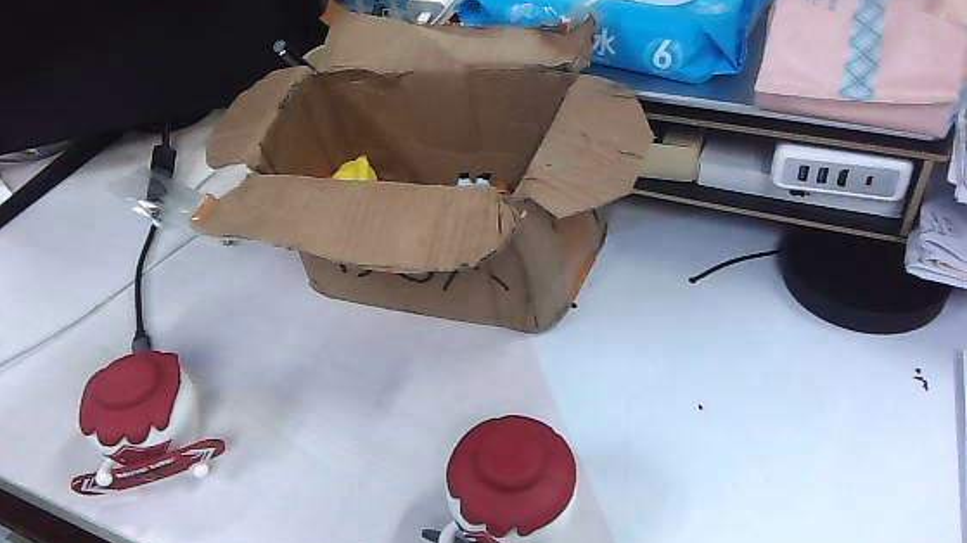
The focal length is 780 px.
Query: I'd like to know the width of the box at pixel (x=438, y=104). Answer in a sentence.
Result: The box at pixel (x=438, y=104) measures 202 mm across.
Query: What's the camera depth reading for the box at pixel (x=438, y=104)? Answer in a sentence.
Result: The box at pixel (x=438, y=104) lies at roughly 547 mm from the camera.
